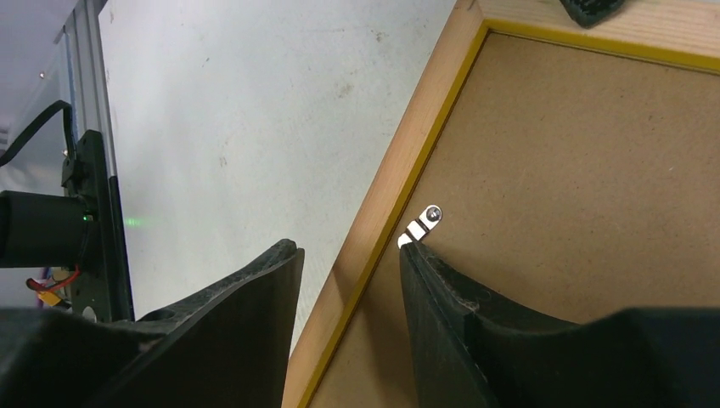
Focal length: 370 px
Prompt: Estimate the camera's range to the surface at 244,178.
A) 49 mm B) 107 mm C) 233 mm D) 510 mm
Response: C

Prompt: Ranking the surface at 526,291 and the surface at 195,87 by distance from the camera, which comes out farther?
A) the surface at 526,291 B) the surface at 195,87
Response: B

Prompt: depth from camera for the surface at 34,230
A) 287 mm B) 125 mm C) 190 mm
Response: A

Prompt: Find the distance between the surface at 512,179 and the camera.
A) 135 mm B) 89 mm
Response: A

Prompt: Can you tell how far the surface at 537,112 is from the camera?
A) 130 mm B) 186 mm C) 378 mm D) 265 mm
Response: A

Prompt: Depth reading at the surface at 351,374?
A) 22 mm B) 84 mm C) 163 mm D) 43 mm
Response: C

Prompt: Quick check: how far is the surface at 34,230 from the surface at 351,374?
A) 456 mm B) 286 mm
Response: B

